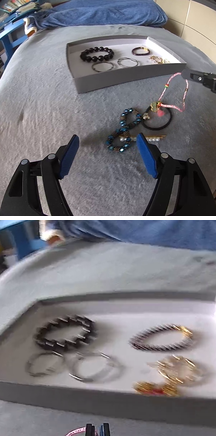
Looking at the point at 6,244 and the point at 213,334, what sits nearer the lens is the point at 213,334.
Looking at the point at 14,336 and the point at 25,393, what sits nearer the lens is the point at 25,393.
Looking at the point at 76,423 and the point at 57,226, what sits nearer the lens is the point at 76,423.
